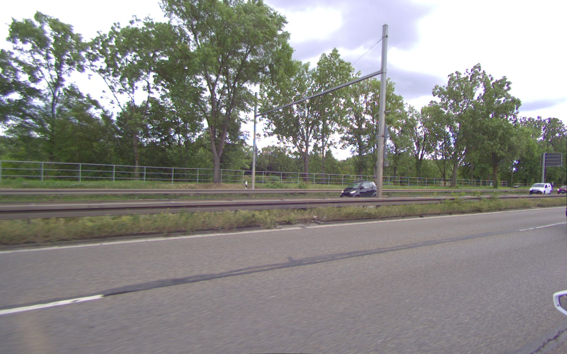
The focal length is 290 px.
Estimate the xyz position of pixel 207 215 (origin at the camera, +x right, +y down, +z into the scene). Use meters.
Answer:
(-2.25, 1.00, 8.35)

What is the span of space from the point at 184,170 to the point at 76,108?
9.97 meters

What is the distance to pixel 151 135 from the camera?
106ft

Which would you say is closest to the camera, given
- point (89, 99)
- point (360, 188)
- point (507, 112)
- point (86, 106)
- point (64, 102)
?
point (360, 188)

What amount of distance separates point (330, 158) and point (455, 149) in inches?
671

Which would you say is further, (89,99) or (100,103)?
(89,99)

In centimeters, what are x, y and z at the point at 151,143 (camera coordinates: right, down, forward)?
(-1349, -346, 2930)

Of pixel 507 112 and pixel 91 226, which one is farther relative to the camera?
pixel 507 112

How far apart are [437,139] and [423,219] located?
34.5m

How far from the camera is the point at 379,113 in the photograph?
13126 millimetres

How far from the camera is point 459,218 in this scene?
11619 mm

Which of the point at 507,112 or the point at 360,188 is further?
the point at 507,112

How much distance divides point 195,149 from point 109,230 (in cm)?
2260

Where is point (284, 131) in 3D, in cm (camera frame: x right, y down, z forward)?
(-17, -538, 3393)

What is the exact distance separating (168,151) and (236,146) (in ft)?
21.9

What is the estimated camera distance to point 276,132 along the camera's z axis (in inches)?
1430

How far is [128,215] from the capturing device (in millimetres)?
7729

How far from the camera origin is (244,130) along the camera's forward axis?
3132cm

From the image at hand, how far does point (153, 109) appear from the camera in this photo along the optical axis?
3085 centimetres

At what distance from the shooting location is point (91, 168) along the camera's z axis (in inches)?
1062

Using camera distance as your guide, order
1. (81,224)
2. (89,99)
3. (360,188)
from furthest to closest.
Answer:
(89,99) → (360,188) → (81,224)

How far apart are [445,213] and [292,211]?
25.9ft

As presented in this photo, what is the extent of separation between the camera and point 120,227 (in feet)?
23.6
